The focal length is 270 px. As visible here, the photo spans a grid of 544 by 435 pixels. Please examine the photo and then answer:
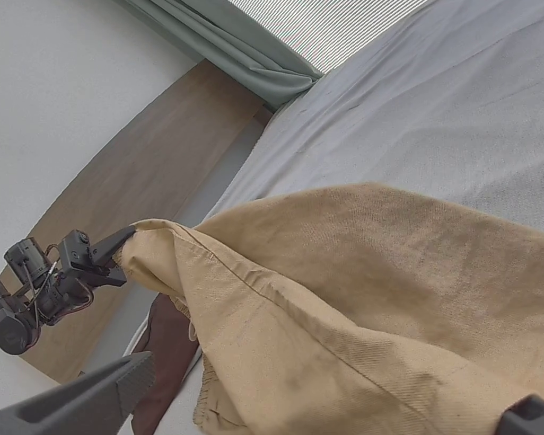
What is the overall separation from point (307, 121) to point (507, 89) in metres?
0.587

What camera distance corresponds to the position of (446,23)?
0.459 metres

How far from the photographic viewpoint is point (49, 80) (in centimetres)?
89.5

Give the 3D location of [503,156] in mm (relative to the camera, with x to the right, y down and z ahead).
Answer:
(201, -53, 190)

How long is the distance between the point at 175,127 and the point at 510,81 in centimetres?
114.7

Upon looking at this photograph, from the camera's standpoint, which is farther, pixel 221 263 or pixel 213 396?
pixel 213 396

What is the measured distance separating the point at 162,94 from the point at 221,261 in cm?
113.7

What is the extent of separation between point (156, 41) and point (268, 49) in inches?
24.40

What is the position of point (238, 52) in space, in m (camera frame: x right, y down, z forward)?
(-0.158, -0.756, 1.139)

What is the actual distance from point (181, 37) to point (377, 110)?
1.134 m

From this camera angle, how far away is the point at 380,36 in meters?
0.842

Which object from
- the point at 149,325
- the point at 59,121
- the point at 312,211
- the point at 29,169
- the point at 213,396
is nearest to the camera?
the point at 312,211

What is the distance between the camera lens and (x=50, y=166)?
848 millimetres

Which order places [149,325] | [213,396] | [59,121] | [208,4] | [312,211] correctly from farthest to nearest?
[208,4] → [59,121] → [149,325] → [213,396] → [312,211]

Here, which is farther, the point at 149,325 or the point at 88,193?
the point at 88,193

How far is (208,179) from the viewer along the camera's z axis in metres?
1.156

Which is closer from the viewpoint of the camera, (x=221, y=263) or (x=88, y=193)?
(x=221, y=263)

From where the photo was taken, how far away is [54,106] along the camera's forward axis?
895mm

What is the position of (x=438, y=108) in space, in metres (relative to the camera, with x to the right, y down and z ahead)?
(0.218, -0.143, 0.310)

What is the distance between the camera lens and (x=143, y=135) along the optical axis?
1.038 metres

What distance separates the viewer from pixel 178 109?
114.7 centimetres

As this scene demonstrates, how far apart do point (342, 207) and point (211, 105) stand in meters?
1.207

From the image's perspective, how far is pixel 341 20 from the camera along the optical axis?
0.994 metres
